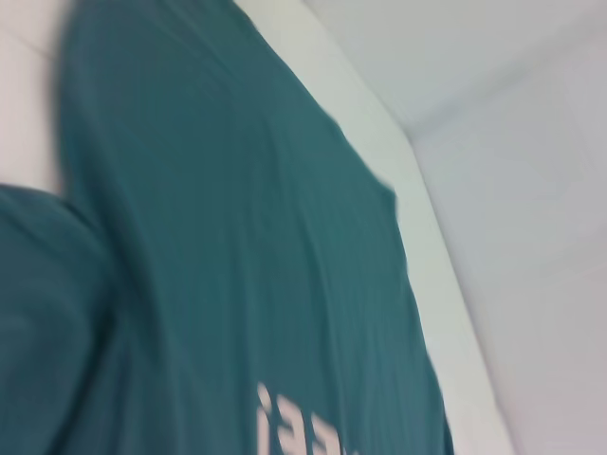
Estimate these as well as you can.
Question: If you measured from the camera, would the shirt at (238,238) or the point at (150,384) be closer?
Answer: The point at (150,384).

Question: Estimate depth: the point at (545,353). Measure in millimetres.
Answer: 957 mm.

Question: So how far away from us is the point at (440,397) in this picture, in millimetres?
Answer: 674 mm.

